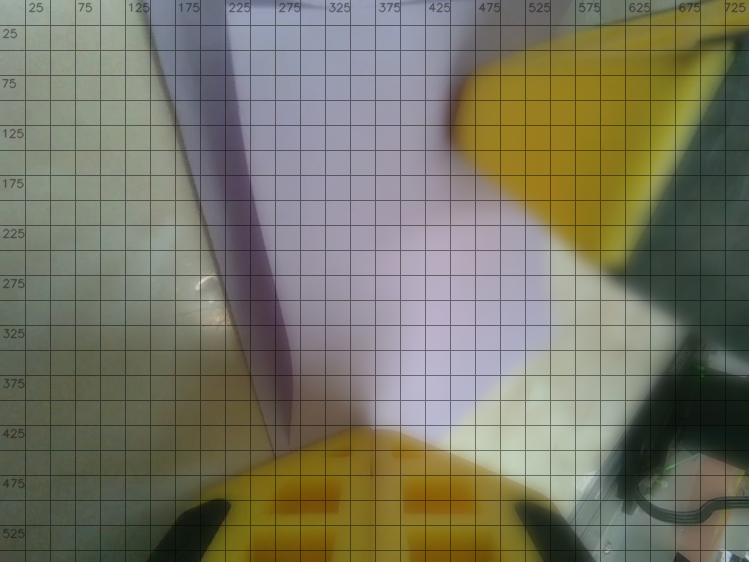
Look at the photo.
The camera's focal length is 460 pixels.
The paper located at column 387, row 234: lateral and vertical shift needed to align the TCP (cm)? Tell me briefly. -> You'd go 0.3 centimetres right and 4.3 centimetres up.
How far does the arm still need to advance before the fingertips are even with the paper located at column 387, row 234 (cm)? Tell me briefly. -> 1.2 centimetres forward.
